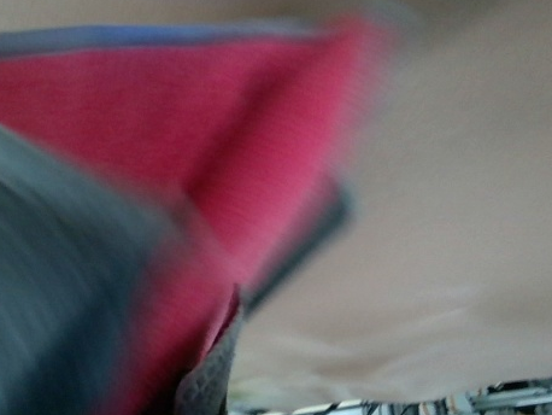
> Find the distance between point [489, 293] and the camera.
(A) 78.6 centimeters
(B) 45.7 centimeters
(B)
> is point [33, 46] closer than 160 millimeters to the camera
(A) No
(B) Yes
(A)
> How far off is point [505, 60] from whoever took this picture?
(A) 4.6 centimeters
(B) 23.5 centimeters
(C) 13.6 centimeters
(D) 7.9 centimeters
(B)
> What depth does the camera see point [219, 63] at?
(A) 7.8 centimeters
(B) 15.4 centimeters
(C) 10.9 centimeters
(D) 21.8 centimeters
(D)
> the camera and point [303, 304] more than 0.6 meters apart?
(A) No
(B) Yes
(A)
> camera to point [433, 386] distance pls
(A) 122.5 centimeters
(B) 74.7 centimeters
(B)
